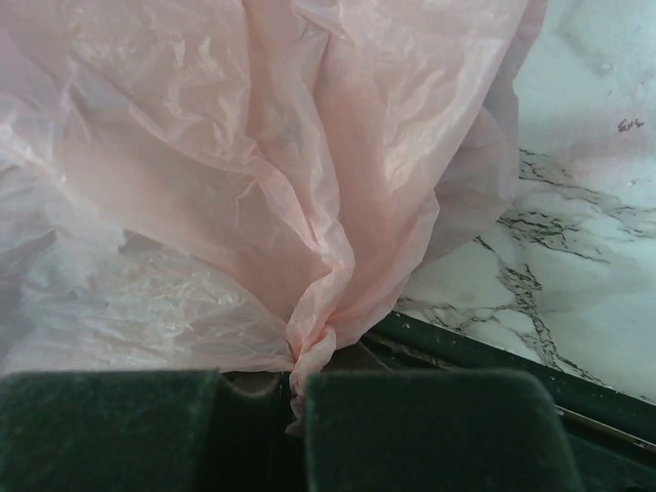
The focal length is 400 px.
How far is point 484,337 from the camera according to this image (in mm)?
196

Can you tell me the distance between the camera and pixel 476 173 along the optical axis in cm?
15.9

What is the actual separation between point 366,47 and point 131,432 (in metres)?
0.168

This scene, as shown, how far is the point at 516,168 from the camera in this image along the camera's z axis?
0.546ft

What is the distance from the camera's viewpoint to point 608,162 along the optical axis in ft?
0.494

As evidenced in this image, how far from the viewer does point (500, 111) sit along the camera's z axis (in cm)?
15.9

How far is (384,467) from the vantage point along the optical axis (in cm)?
2.9

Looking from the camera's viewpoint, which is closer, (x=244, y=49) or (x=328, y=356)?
(x=328, y=356)

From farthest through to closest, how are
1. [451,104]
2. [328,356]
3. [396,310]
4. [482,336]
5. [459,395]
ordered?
[396,310], [482,336], [451,104], [328,356], [459,395]

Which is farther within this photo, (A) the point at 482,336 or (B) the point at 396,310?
(B) the point at 396,310

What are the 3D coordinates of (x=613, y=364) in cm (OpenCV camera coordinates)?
(12.0, 4.9, 16.9)

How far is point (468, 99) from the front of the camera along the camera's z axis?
14.6 centimetres

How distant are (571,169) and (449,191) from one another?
48 millimetres

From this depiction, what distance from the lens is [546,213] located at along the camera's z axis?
166 mm

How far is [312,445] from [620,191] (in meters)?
0.169

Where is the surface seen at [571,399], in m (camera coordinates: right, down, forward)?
(0.110, 0.069, 0.183)

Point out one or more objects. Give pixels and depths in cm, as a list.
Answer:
- dark table-edge rail (482, 354): 19.9 cm
- bag (313, 343): 9.6 cm

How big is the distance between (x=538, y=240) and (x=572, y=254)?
1.4 cm
